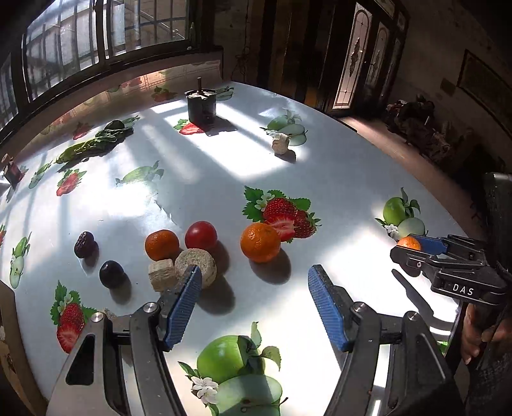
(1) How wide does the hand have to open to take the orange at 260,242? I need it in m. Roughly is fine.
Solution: 0.03 m.
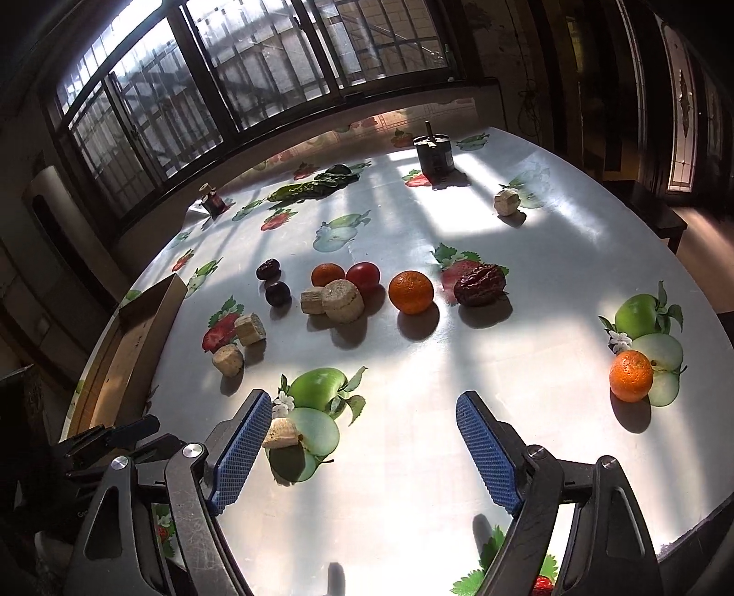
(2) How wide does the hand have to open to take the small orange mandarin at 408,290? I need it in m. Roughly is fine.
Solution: 0.03 m.
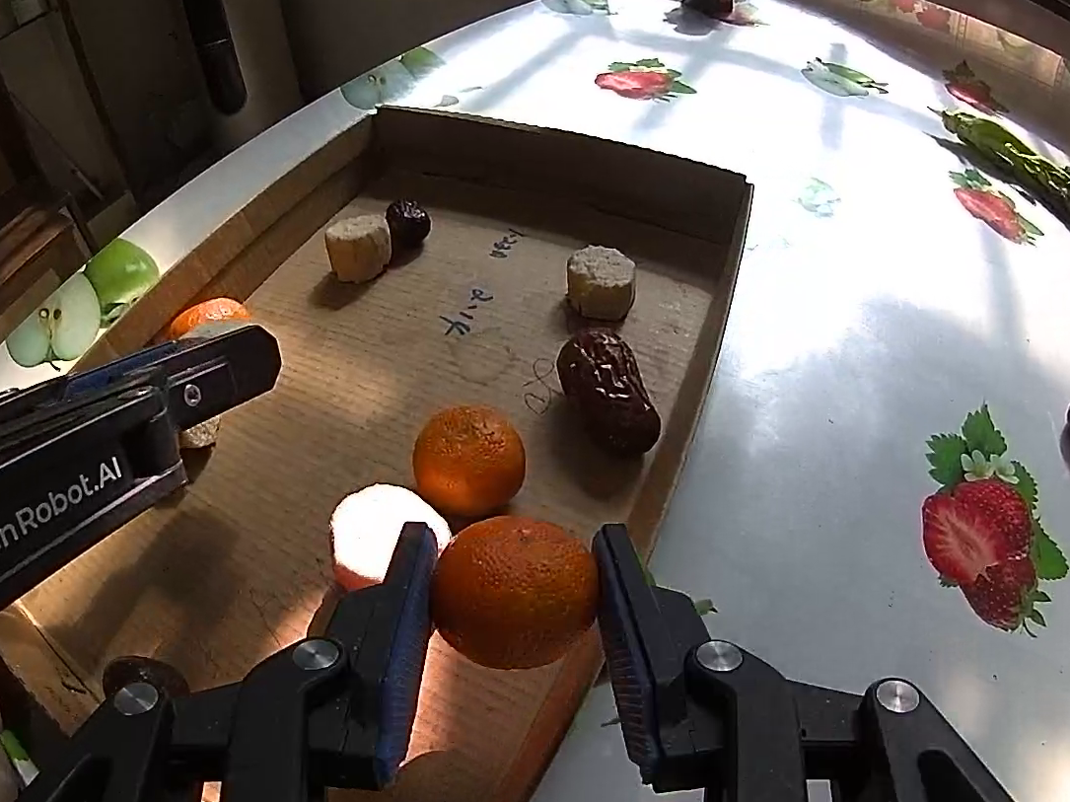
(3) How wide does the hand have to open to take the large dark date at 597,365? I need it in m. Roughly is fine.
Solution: 0.02 m.
